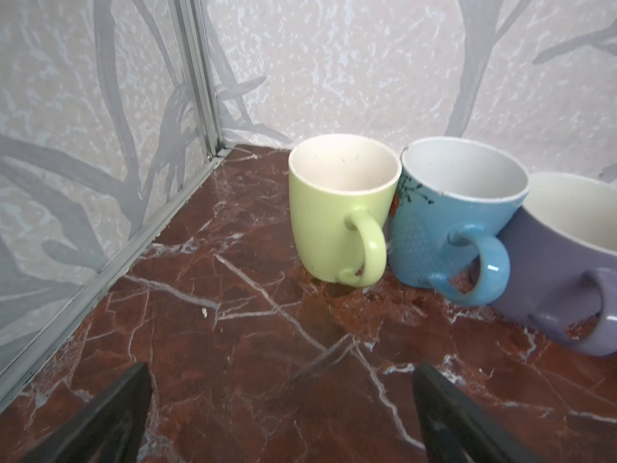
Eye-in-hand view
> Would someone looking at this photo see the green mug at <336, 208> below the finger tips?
No.
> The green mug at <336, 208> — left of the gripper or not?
no
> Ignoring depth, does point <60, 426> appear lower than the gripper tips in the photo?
Yes.
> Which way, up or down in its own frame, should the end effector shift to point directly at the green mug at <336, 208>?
Shift up.
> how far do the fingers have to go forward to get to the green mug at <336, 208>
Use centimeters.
9.6 cm or so.
